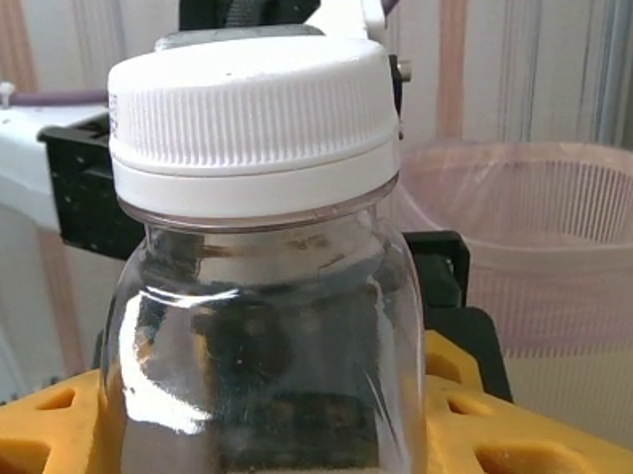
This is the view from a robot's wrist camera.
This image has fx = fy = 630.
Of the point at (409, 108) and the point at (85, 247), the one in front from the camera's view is the point at (85, 247).
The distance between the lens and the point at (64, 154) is 11 inches.
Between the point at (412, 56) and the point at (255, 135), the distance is 30 inches.
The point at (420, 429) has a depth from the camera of 3 inches.
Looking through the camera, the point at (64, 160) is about 11 inches away.
